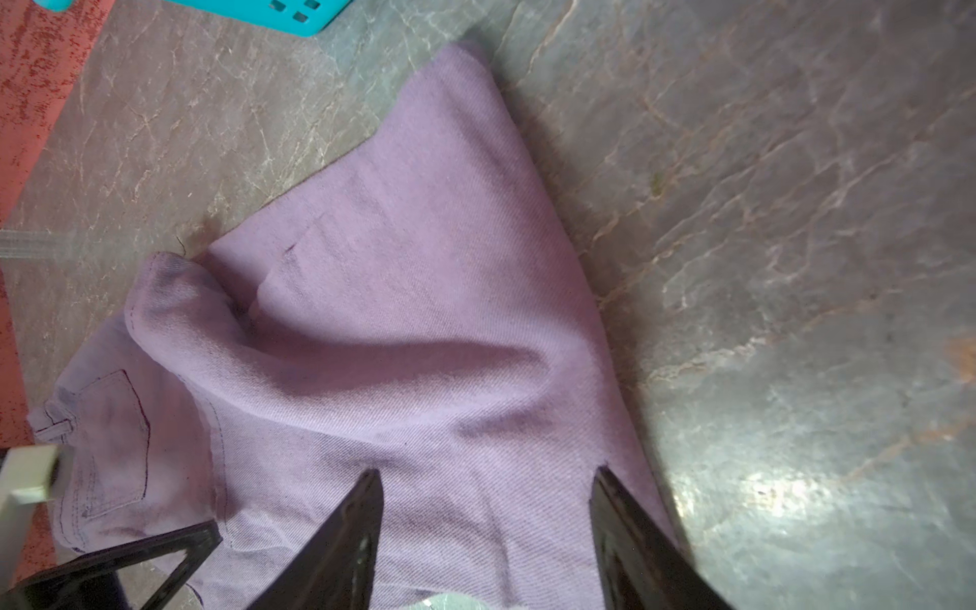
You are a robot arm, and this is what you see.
the cloth at pixel <381, 329> along-axis offset from the gripper tips = 8 centimetres
gripper lateral delta to the cloth at pixel <381, 329> = left: 5 centimetres
